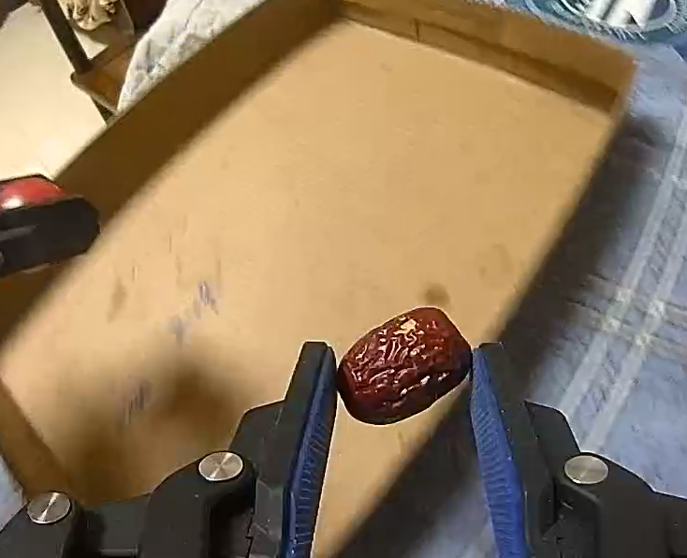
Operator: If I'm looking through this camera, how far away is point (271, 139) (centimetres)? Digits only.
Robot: 28.3
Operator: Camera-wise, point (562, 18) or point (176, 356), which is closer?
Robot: point (176, 356)
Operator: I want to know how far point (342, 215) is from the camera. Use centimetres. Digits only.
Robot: 24.9
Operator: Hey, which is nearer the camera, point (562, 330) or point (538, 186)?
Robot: point (562, 330)
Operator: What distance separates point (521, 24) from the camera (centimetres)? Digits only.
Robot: 25.3
